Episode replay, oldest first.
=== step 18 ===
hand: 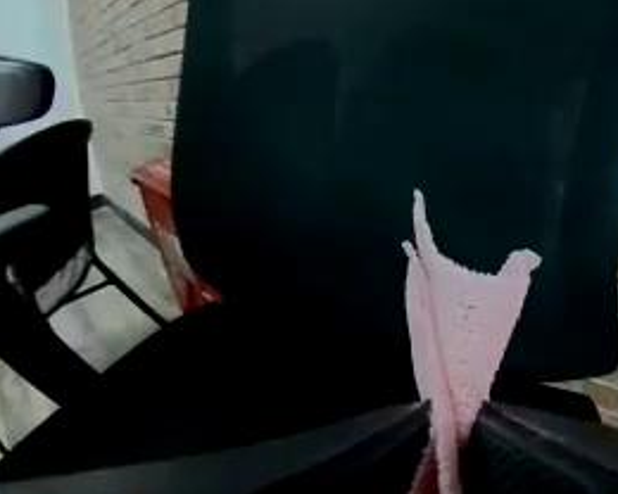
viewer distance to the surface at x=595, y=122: 18.2 cm
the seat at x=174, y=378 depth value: 41.0 cm
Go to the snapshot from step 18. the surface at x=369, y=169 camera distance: 31.4 cm
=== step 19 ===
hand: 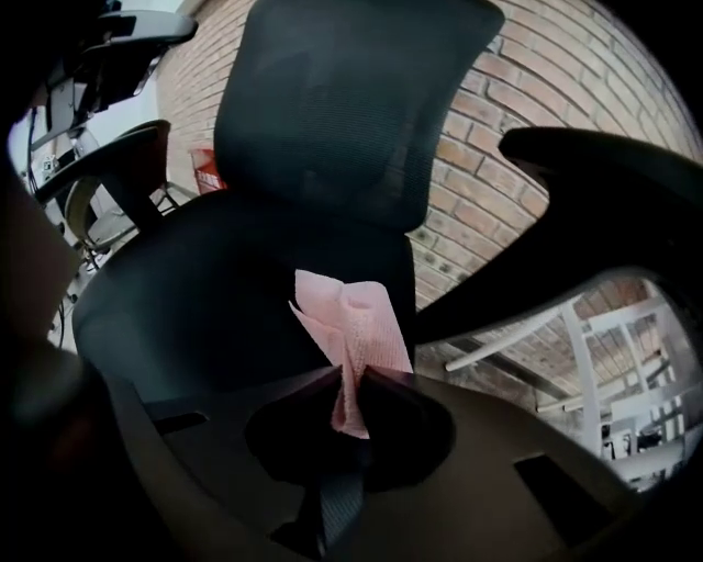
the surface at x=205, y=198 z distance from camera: 28.7 cm
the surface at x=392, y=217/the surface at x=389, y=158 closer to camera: the surface at x=389, y=158
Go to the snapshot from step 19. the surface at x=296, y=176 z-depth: 29.7 cm
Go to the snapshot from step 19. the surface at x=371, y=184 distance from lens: 27.4 cm
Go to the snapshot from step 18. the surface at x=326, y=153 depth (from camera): 33.8 cm
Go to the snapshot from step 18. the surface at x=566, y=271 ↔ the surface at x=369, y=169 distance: 18.9 cm
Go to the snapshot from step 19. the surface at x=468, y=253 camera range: 43.8 cm
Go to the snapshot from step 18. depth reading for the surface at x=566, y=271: 21.8 cm
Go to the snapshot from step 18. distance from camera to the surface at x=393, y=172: 30.0 cm
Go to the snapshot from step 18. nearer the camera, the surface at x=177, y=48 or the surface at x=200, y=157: the surface at x=200, y=157
